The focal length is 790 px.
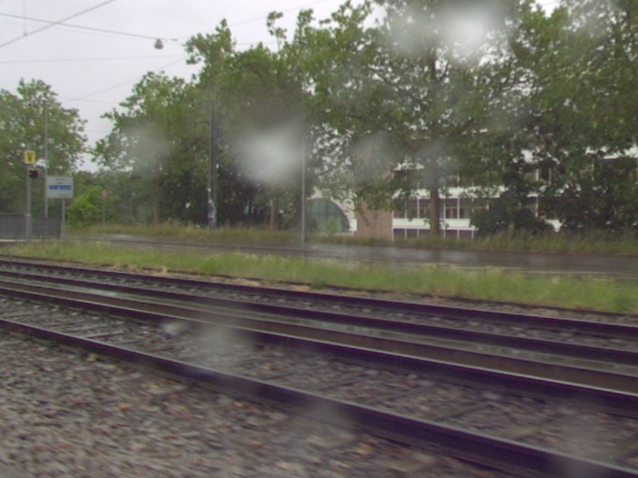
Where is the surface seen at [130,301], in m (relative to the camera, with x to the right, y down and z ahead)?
(-2.70, 0.87, 11.81)

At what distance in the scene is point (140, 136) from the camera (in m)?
57.8

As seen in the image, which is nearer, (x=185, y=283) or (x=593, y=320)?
(x=593, y=320)

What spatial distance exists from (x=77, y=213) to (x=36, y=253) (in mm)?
36603

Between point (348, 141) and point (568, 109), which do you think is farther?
point (348, 141)

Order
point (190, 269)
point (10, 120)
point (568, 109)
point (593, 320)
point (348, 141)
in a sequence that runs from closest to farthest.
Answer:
point (593, 320) < point (190, 269) < point (568, 109) < point (348, 141) < point (10, 120)

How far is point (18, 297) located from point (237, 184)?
46.6m

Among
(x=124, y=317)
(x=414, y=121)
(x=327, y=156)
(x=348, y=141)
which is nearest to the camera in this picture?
(x=124, y=317)

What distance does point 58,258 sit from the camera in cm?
2321

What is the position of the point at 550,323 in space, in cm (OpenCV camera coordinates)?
(277, 98, 925)

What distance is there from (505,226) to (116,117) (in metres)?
28.1

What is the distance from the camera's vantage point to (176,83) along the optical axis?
4473 centimetres

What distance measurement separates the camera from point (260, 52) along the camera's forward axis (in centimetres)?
3917

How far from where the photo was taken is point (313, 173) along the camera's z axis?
43.8 metres

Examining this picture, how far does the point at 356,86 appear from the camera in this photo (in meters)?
37.9

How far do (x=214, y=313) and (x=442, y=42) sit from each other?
932 inches

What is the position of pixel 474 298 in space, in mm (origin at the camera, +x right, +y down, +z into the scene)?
(2355, 874, 11785)

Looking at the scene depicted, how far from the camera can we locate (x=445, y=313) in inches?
411

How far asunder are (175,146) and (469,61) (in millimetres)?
25560

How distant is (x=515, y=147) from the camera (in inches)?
1563

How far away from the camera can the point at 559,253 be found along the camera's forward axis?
29.9 m

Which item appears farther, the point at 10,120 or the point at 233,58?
the point at 10,120

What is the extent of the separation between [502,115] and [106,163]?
2897cm
